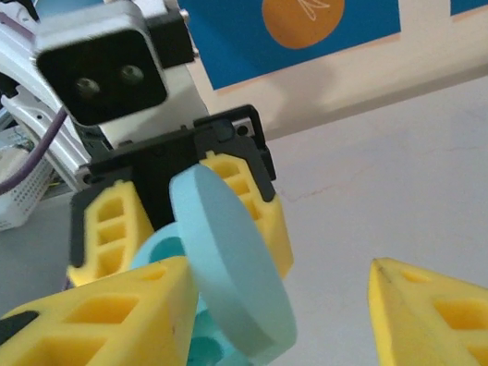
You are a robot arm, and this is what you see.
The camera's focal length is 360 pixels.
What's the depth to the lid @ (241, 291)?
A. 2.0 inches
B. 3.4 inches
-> B. 3.4 inches
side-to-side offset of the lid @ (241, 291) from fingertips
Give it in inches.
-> left 0.4 inches
